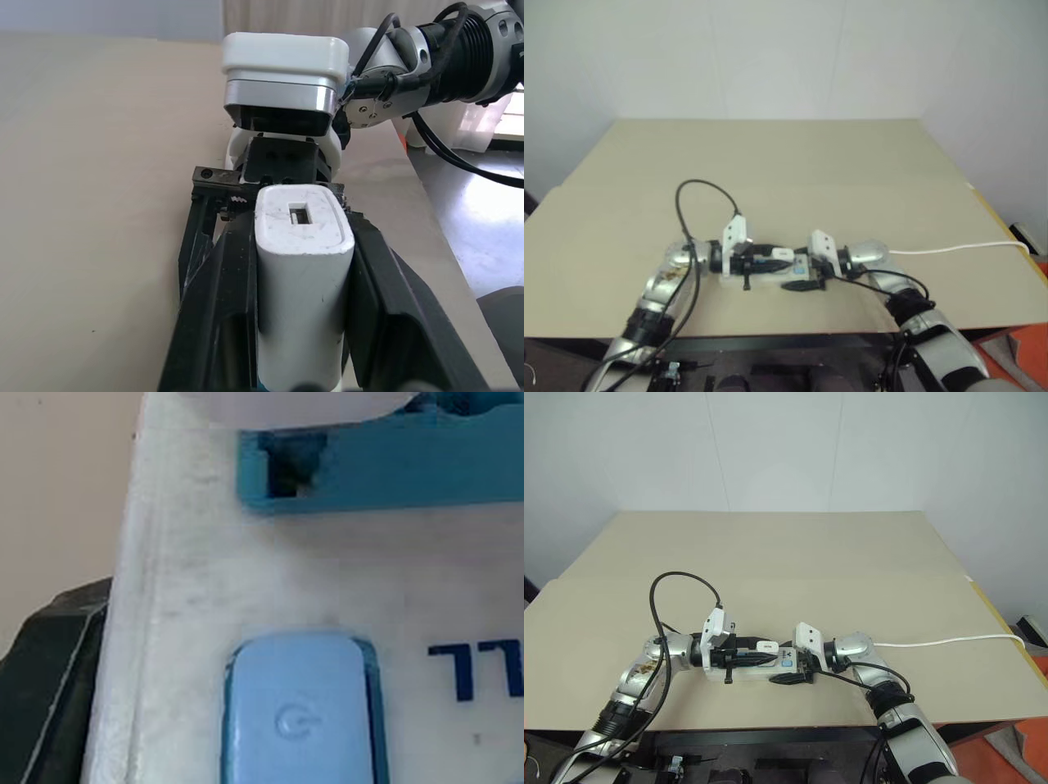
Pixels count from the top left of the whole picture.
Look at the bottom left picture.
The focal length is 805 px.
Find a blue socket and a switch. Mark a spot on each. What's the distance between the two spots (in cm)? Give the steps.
Blue socket: pixel (472, 435), depth ≈ 8.5 cm
Switch: pixel (295, 746), depth ≈ 6.5 cm
Offset in the image plane ≈ 3.3 cm
Depth offset = 8.5 - 6.5 = 2.0 cm
Total distance = sqrt(offset in the image plane^2 + depth offset^2) = sqrt(3.3^2 + 2.0^2) = 3.9 cm
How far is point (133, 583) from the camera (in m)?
0.075
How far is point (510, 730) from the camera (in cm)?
6.6
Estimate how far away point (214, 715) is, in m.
0.067
